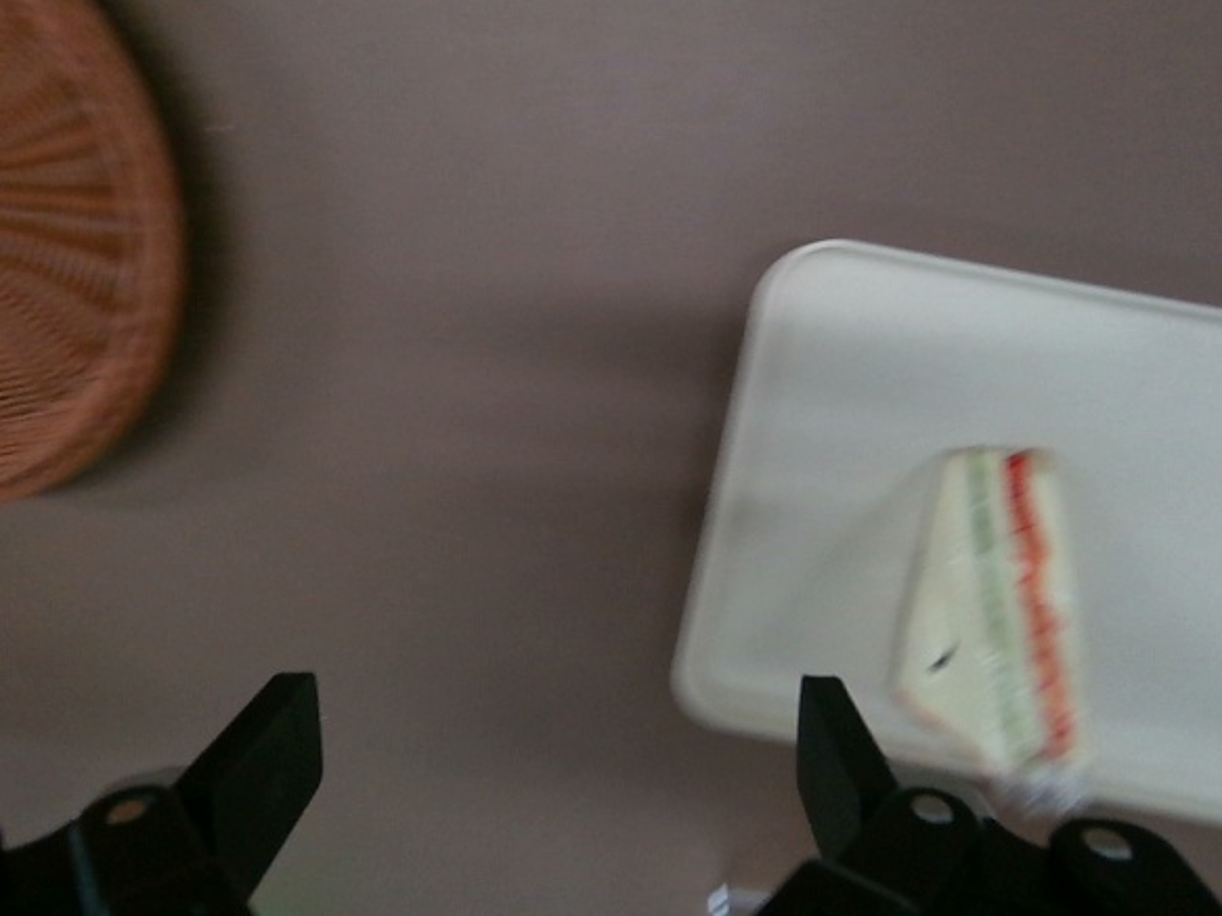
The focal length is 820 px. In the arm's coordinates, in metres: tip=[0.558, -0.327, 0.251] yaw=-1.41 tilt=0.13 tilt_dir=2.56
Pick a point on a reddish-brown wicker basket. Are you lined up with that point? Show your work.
Reddish-brown wicker basket: pixel (63, 187)
Spot straight below the gripper: (643, 397)
Gap right in the image ≈ -0.275 m
Gap up in the image ≈ 0.104 m
Image right, in the arm's axes = (cos(yaw), sin(yaw)) = (cos(-1.41), sin(-1.41)) = (0.160, -0.987)
Image up, in the arm's axes = (-sin(yaw), cos(yaw)) = (0.987, 0.160)
Move = gap right × image right + gap up × image up = -0.275 × (0.160, -0.987) + 0.104 × (0.987, 0.160) = (0.059, 0.288) m
New position = tip + move = (0.558, -0.327) + (0.059, 0.288) = (0.617, -0.039) m
Length of the move = √(0.059² + 0.288²) = 0.294 m
Lined up (within 0.02 m)? 0.294 ≥ 0.02, so no
